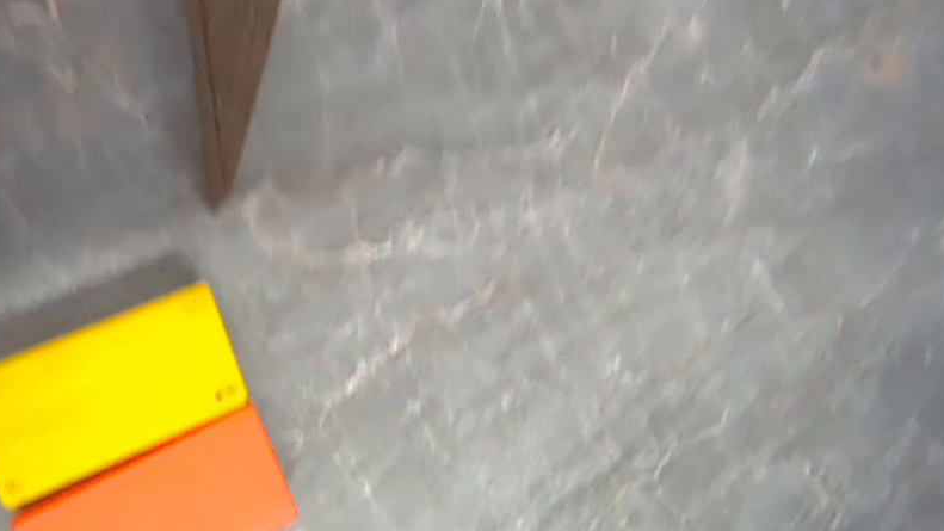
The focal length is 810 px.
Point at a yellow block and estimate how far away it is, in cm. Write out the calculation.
Position in the image: (66, 409)
Edge pixels: (79, 330), (130, 458)
Span in pixels = √((130 - 79)² + (458 - 330)²) = 138 px
True span ≈ 3.0 cm
Depth = focal length · true span / span in pixels = 810 · 3.0 / 138 = 17.6 cm
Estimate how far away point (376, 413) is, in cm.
22.0
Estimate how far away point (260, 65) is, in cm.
18.8
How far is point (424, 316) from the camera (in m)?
0.225
